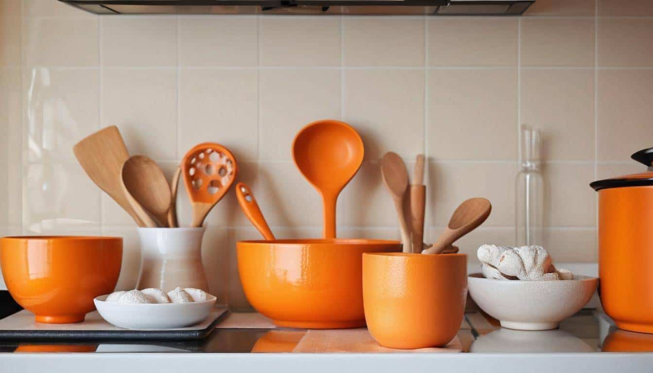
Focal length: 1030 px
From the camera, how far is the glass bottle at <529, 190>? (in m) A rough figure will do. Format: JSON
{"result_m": 1.48}
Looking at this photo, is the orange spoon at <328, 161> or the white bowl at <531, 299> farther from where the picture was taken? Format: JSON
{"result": "orange spoon"}
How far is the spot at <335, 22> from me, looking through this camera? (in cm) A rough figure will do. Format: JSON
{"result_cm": 150}
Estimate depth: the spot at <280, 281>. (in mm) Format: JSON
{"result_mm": 1295}
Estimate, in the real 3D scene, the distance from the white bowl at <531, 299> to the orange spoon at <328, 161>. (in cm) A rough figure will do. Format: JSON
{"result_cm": 37}
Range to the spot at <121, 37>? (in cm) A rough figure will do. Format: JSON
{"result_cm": 150}
